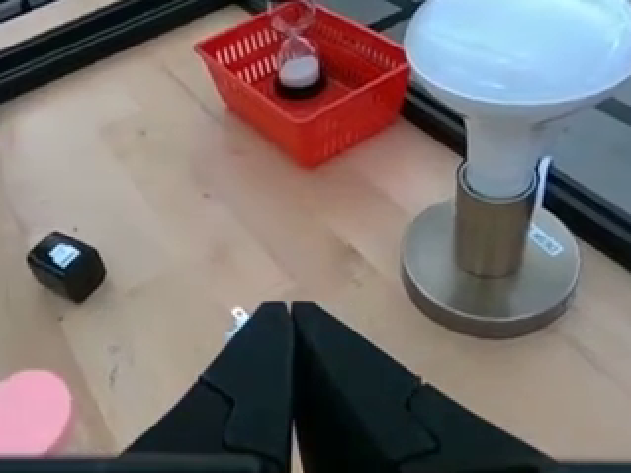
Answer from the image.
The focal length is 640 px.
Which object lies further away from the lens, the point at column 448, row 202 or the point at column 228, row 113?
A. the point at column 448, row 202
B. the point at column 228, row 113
B.

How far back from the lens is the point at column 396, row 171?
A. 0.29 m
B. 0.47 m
B.

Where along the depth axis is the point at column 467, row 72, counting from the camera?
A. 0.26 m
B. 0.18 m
A.

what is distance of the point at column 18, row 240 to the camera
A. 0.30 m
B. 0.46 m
B.

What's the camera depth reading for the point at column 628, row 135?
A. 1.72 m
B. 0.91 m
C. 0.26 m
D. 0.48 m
A.

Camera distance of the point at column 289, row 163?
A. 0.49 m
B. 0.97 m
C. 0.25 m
A.

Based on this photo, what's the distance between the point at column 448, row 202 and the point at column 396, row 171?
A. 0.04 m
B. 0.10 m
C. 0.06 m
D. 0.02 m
C.

